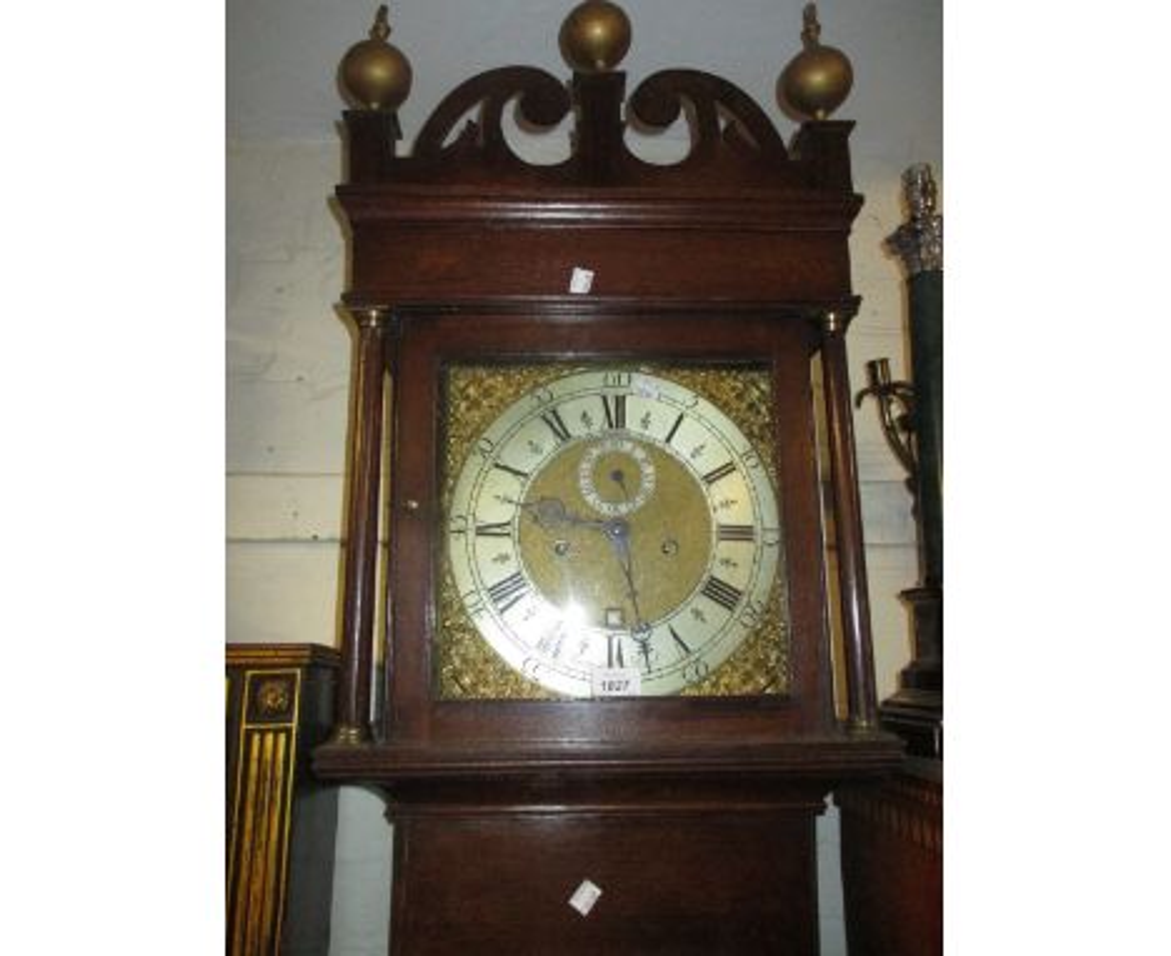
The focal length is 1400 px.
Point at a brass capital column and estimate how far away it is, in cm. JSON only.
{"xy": [361, 524], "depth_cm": 121.4}
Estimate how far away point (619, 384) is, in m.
1.258
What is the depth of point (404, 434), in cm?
123.4
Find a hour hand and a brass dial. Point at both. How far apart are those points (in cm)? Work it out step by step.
Hour hand: at (559, 516), depth ≈ 123.3 cm
Brass dial: at (614, 534), depth ≈ 122.9 cm
Gap in the image plane ≈ 5.1 cm
Depth gap = 123.3 - 122.9 = 0.4 cm
Straight-line distance = sqrt(gap in the image plane^2 + depth gap^2) = sqrt(5.1^2 + 0.4^2) = 5.1 cm
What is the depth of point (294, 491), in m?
1.505
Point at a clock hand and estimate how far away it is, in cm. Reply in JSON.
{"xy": [626, 564], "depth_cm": 122.5}
